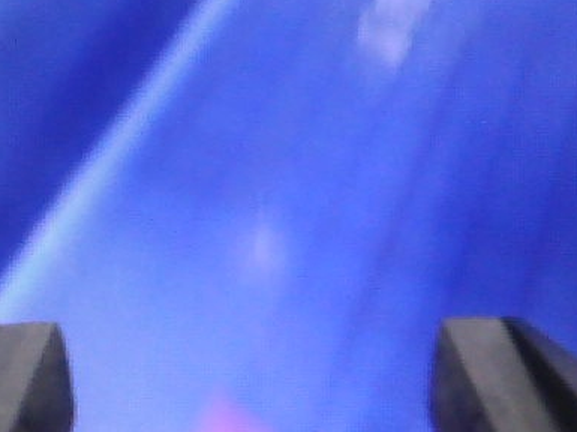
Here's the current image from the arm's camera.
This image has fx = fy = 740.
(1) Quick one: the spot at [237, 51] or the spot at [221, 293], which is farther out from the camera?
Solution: spot at [237, 51]
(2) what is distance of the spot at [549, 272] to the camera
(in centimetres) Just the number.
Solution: 35.9
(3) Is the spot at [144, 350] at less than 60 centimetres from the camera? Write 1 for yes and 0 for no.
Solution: 1
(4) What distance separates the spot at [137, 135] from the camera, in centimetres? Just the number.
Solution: 41.0
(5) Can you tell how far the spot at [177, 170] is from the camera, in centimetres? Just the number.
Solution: 39.9
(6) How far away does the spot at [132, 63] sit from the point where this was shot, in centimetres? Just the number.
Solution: 41.2
